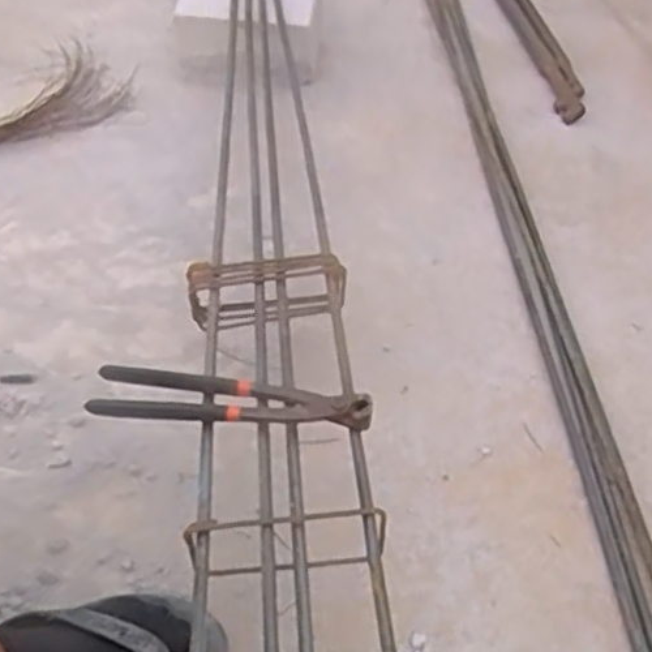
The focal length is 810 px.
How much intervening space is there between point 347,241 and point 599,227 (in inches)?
18.30

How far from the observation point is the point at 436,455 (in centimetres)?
79.4

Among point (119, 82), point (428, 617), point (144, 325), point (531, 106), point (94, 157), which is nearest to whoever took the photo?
point (428, 617)

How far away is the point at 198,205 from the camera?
3.589 ft

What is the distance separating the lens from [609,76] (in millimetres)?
1644

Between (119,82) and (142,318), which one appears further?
(119,82)

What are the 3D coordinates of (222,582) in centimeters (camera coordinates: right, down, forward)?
(-7.8, 19.6, 60.9)

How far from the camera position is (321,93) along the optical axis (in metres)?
1.445

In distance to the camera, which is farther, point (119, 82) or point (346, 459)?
point (119, 82)

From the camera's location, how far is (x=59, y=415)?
0.844 meters

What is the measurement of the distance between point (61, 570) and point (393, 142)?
860mm

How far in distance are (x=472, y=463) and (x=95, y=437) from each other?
1.238ft

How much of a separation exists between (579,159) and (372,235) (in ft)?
1.658

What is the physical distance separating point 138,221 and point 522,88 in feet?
2.867

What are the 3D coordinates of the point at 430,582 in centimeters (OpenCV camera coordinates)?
(9.4, 22.8, 69.3)

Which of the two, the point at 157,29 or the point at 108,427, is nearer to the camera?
the point at 108,427

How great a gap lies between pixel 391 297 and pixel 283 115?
292 mm

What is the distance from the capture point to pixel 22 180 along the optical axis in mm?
1176

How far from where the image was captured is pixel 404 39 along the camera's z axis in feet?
5.756

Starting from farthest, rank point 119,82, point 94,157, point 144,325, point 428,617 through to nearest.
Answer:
1. point 119,82
2. point 94,157
3. point 144,325
4. point 428,617

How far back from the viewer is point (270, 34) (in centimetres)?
130.8

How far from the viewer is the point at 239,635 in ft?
1.959

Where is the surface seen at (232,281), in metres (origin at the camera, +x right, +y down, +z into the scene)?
(-0.091, -0.043, 0.835)
